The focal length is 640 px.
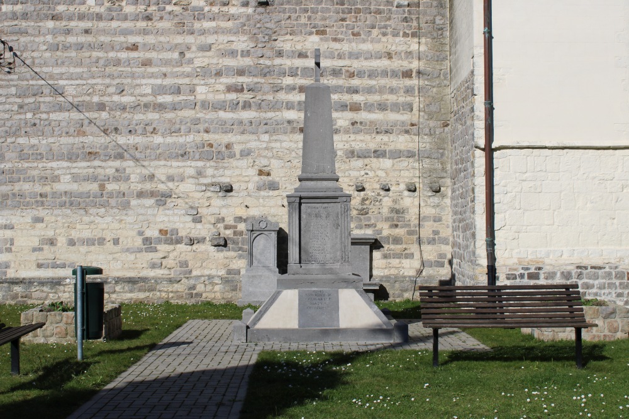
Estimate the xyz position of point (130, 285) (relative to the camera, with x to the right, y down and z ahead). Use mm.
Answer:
(-3515, 1454, 12195)

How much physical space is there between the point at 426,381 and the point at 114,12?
9.96 m

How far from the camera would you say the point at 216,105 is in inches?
489

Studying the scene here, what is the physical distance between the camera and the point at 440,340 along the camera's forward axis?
793cm

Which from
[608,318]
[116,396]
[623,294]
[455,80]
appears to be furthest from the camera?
[455,80]

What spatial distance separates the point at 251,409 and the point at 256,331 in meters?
2.79

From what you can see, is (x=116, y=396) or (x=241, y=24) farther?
(x=241, y=24)

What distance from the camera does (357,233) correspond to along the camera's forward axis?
40.5ft

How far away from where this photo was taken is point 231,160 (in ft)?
40.6

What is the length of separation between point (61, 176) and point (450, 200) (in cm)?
753

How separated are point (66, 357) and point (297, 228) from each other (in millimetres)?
2930

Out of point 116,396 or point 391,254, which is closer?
point 116,396

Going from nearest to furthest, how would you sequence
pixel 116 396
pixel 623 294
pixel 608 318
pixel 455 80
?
pixel 116 396 → pixel 608 318 → pixel 623 294 → pixel 455 80

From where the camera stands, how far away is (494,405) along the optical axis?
4.89 m

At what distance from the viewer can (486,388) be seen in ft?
17.7

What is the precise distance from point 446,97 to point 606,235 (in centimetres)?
405

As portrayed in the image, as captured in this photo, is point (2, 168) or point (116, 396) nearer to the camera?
point (116, 396)

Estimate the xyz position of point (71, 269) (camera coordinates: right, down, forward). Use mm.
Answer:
(-4605, 1132, 12094)

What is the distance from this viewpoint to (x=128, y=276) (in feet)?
40.1

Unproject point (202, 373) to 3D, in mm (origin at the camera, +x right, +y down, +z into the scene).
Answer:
(-1068, 1570, 6105)

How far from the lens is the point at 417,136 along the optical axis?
41.1 feet

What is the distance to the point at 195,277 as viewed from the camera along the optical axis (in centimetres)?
1224

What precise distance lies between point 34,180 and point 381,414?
9.81 meters
